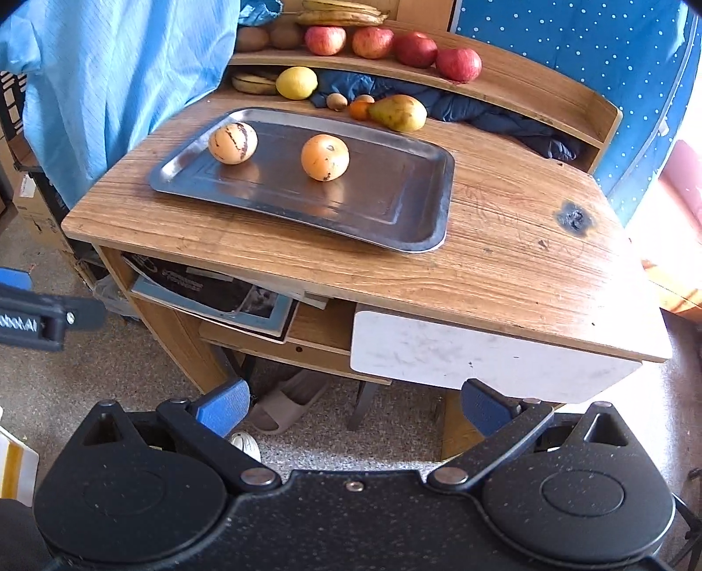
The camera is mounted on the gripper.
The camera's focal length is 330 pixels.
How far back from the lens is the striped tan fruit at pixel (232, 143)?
28.8 cm

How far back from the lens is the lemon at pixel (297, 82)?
40.6 cm

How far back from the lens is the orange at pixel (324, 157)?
28.6 cm

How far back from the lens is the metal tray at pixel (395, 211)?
29.9 cm

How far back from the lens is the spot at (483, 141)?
42.7 cm

